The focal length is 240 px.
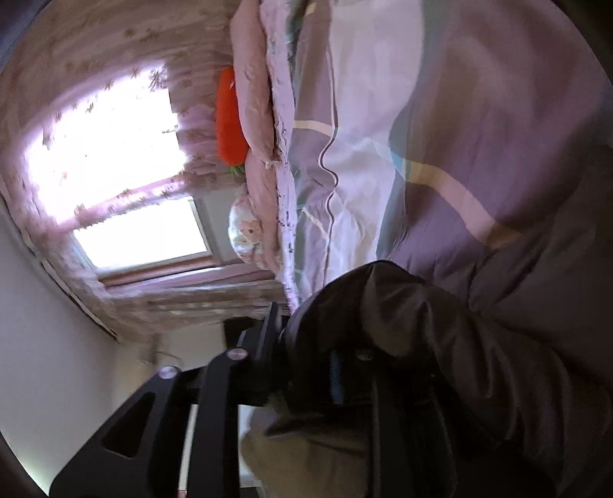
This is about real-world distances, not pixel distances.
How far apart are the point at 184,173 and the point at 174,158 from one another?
0.371 ft

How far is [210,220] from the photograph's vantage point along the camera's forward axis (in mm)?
1551

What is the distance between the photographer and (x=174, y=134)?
1040 mm

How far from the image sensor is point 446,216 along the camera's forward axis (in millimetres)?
103

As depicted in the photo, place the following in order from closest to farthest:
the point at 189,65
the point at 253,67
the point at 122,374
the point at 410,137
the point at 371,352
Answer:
the point at 371,352, the point at 410,137, the point at 253,67, the point at 189,65, the point at 122,374

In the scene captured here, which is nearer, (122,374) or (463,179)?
(463,179)

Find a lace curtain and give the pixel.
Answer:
[92, 126]

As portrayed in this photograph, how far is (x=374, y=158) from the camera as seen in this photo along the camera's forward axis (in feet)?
0.550

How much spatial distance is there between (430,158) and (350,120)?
109mm

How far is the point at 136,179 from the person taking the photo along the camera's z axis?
1.122 metres

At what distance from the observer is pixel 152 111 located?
0.907 m

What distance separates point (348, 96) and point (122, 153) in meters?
1.422

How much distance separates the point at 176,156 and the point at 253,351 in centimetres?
138.3

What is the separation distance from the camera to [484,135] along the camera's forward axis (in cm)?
7.0

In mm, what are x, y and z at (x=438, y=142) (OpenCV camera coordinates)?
(71, -56, 99)

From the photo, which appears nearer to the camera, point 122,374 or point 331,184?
point 331,184

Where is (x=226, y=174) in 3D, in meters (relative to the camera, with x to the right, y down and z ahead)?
(-0.451, -0.452, 1.290)

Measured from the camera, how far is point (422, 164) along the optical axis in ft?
0.380
